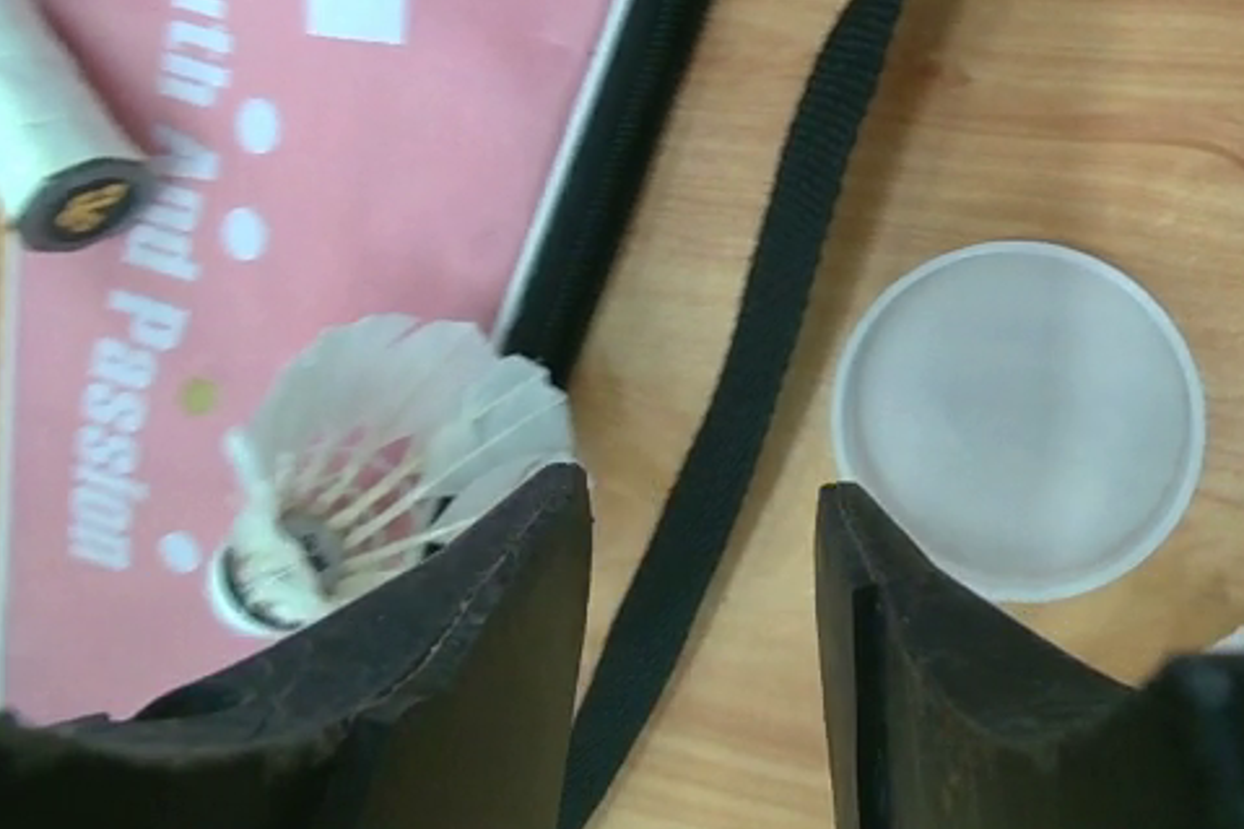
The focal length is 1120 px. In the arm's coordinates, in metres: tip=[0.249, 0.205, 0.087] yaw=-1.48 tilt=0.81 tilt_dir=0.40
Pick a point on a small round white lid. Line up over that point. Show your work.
Small round white lid: at (1016, 404)
Going straight down, the gripper lands at: (826, 410)
Error right in the image ≈ 0.035 m
Error up in the image ≈ 0.002 m
Image right, in the arm's axes = (cos(yaw), sin(yaw)) = (cos(-1.48), sin(-1.48)) = (0.091, -0.996)
Image up, in the arm's axes = (-sin(yaw), cos(yaw)) = (0.996, 0.091)
Move = error right · image right + error up · image up = 0.035 · (0.091, -0.996) + 0.002 · (0.996, 0.091) = (0.005, -0.035) m
New position = tip + move = (0.249, 0.205) + (0.005, -0.035) = (0.254, 0.170) m
Distance to move = √(0.005² + (-0.035)²) = 0.035 m
Already lined up (within 0.02 m)? 0.035 ≥ 0.02, so no
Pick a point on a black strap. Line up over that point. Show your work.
Black strap: at (673, 578)
Going straight down, the gripper lands at: (826, 410)
Error right in the image ≈ -0.032 m
Error up in the image ≈ -0.036 m
Image right, in the arm's axes = (cos(yaw), sin(yaw)) = (cos(-1.48), sin(-1.48)) = (0.091, -0.996)
Image up, in the arm's axes = (-sin(yaw), cos(yaw)) = (0.996, 0.091)
Move = error right · image right + error up · image up = -0.032 · (0.091, -0.996) + (-0.036) · (0.996, 0.091) = (-0.039, 0.029) m
New position = tip + move = (0.249, 0.205) + (-0.039, 0.029) = (0.210, 0.234) m
Distance to move = √((-0.039)² + 0.029²) = 0.049 m
Already lined up (within 0.02 m)? 0.049 ≥ 0.02, so no
